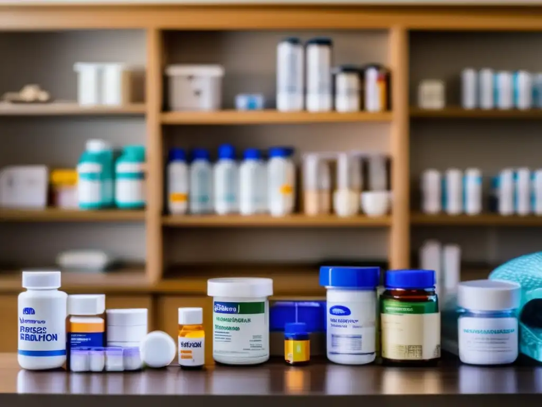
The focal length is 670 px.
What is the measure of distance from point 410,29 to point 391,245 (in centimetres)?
94

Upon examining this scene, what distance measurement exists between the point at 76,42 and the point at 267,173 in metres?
1.12

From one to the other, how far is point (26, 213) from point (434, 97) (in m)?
1.85

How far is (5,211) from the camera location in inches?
114

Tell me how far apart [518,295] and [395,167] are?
5.83 ft

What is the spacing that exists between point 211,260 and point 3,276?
3.02ft

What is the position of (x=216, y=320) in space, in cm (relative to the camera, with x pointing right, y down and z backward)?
(-9, 20, -113)

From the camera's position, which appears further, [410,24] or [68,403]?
[410,24]

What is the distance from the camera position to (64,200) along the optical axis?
3.02 metres

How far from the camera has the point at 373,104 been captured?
9.47 feet

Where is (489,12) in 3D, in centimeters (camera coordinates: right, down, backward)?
(94, -82, -287)

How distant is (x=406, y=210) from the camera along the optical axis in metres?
2.86

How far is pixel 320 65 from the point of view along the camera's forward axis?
9.32 feet

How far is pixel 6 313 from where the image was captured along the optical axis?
279cm

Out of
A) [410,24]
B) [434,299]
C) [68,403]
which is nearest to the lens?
[68,403]

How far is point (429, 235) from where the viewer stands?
3174 millimetres

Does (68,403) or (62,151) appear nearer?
(68,403)

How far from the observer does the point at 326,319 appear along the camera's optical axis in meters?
1.16

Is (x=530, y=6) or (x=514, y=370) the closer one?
(x=514, y=370)

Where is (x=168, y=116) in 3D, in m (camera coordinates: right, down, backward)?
(-0.44, -0.37, -2.86)

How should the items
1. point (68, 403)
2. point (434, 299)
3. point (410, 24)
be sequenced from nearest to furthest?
1. point (68, 403)
2. point (434, 299)
3. point (410, 24)

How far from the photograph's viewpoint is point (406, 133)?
2.86 meters

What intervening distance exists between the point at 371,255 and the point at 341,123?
0.64 metres
